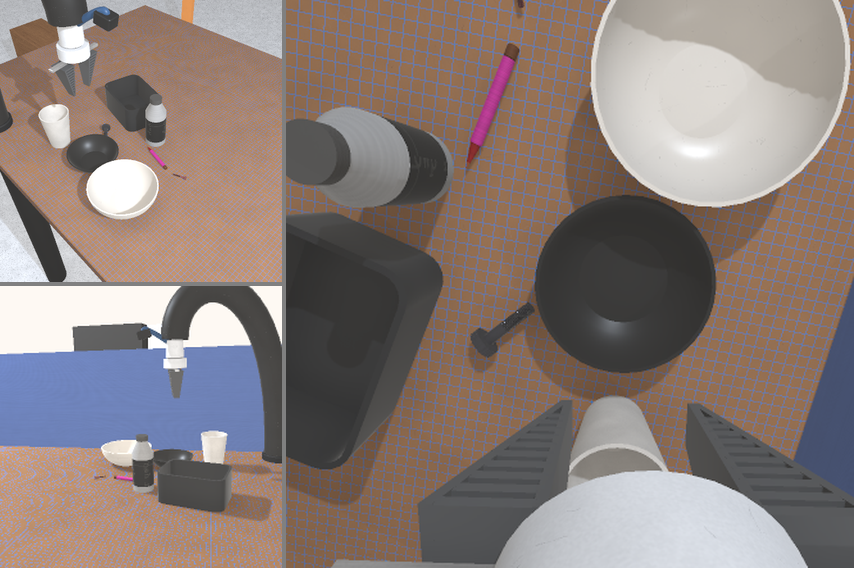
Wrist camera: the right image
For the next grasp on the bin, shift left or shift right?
left
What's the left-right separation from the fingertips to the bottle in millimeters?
135 left
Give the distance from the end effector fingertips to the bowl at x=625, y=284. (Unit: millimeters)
211
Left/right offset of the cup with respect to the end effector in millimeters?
6 left
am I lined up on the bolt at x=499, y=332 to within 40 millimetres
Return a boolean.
false
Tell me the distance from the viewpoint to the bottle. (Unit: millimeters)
249
